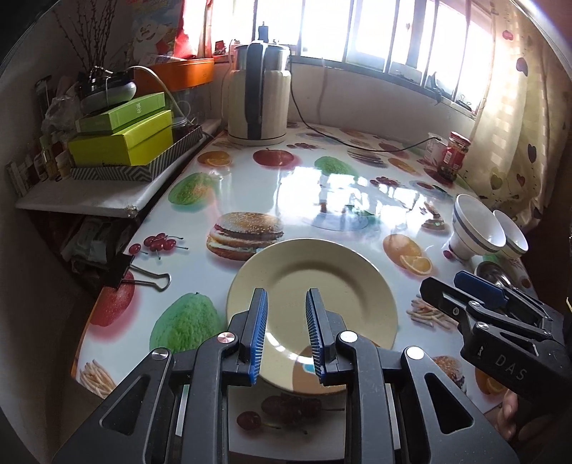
Q: Estimate the camera's range to the surface at (x=261, y=329). Answer in a sentence.
A: The surface at (x=261, y=329) is at a depth of 0.090 metres.
Q: Estimate the camera's range to the surface at (x=117, y=341). Answer in a sentence.
A: The surface at (x=117, y=341) is at a depth of 0.156 metres.
Q: Estimate the camera's range to the surface at (x=102, y=292). Answer in a sentence.
A: The surface at (x=102, y=292) is at a depth of 0.188 metres.
